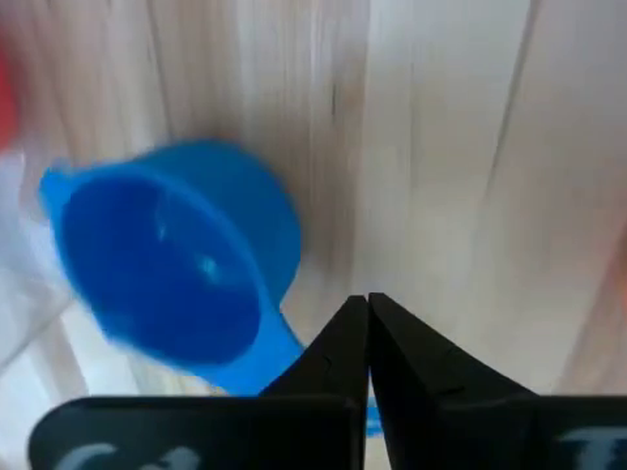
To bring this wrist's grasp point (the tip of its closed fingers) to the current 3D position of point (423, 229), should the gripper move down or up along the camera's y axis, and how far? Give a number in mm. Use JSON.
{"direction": "up", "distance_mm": 22}

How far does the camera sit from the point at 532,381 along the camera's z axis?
0.554 feet

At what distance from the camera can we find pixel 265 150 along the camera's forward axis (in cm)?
16.0

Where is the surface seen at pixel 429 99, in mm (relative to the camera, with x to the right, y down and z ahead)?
(36, -43, 132)

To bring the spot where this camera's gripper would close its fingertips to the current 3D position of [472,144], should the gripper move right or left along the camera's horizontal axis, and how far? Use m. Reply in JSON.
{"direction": "right", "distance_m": 0.038}

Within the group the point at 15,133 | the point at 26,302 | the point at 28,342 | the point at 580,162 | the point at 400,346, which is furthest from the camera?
the point at 28,342

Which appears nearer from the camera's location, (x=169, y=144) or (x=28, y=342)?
(x=169, y=144)

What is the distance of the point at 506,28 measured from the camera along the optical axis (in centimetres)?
11.7

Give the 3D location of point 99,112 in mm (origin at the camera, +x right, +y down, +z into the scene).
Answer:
(-88, -50, 176)

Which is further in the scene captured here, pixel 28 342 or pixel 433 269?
pixel 28 342

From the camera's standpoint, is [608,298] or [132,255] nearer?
[608,298]

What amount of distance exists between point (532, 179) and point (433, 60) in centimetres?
4.9

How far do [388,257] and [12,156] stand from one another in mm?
184

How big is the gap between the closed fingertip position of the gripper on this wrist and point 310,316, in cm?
8.5

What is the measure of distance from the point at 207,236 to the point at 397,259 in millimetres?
79

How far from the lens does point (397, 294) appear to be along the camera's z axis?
171 mm

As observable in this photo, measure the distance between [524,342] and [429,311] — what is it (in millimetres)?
38

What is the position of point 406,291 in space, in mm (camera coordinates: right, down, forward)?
(38, 23, 168)

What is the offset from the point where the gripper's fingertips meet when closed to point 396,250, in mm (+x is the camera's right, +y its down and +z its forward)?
(19, -15, 52)

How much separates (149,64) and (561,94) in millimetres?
140

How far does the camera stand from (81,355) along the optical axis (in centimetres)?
27.0

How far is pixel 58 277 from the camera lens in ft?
0.78

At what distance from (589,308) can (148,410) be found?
158 mm

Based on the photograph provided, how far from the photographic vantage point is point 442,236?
15.2cm

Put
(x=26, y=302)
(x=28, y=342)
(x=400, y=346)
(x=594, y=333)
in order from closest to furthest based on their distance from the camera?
(x=400, y=346)
(x=594, y=333)
(x=26, y=302)
(x=28, y=342)

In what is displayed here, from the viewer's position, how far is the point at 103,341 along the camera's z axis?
0.831 ft

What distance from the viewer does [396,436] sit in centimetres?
7.7
